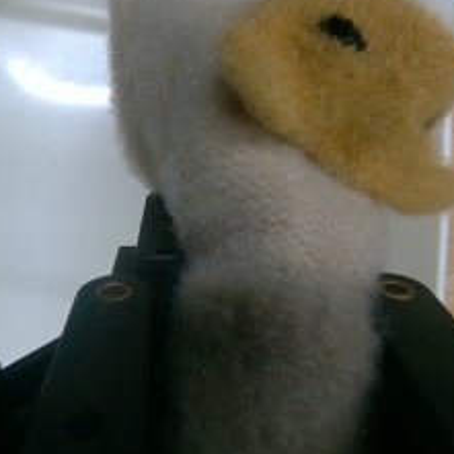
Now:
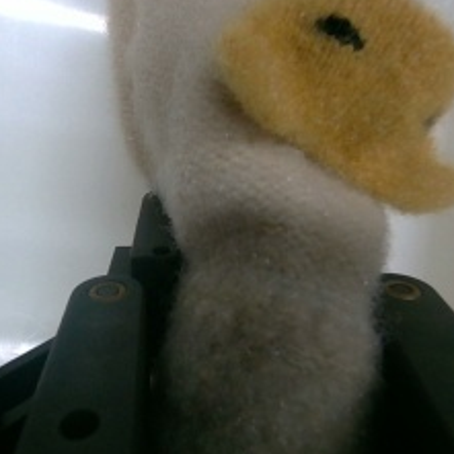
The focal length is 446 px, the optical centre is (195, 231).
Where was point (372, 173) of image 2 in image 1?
moved
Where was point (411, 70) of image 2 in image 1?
moved
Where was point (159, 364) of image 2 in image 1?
on the gripper
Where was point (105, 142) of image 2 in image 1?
[90, 209]
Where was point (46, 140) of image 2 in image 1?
[53, 210]
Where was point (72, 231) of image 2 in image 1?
[71, 265]
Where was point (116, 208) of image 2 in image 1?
[97, 250]
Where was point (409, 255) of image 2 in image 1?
hidden
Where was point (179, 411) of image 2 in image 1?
on the gripper
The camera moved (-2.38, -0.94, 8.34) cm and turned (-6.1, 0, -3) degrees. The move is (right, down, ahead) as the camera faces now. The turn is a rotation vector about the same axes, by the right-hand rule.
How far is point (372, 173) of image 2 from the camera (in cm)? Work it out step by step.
Match in image 1: it moved, so can't triangulate
Depth ≈ 7.2 cm
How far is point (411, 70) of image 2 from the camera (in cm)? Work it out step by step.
Match in image 1: it moved, so can't triangulate
Depth ≈ 6.8 cm
